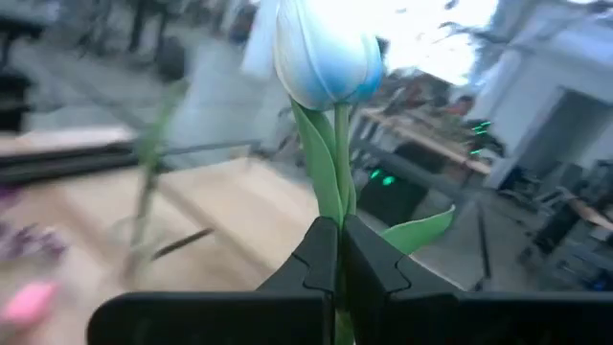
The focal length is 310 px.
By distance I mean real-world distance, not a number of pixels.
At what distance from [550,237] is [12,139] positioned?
4.02m

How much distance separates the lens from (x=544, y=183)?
3.79m

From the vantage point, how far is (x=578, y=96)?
3.49m

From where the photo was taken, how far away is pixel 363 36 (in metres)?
0.12

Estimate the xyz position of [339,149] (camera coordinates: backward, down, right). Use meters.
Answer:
(-0.125, -0.010, 0.013)

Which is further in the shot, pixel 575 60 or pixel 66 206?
pixel 575 60

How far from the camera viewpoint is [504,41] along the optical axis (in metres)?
3.41

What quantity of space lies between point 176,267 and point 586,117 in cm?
464.6

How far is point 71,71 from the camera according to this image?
3.21 meters

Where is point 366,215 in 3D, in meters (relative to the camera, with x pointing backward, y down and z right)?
(-2.984, 0.396, 0.566)

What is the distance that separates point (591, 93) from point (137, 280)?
15.425 feet

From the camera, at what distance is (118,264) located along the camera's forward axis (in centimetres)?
42.4

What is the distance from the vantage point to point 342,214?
0.12 meters

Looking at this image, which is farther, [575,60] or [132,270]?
[575,60]

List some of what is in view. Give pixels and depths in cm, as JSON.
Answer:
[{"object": "white tulip", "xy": [327, 53], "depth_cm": 11.1}]

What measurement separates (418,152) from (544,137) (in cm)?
188.5

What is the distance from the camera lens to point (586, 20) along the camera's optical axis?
3.29 metres

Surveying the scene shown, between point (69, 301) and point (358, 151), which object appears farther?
point (358, 151)
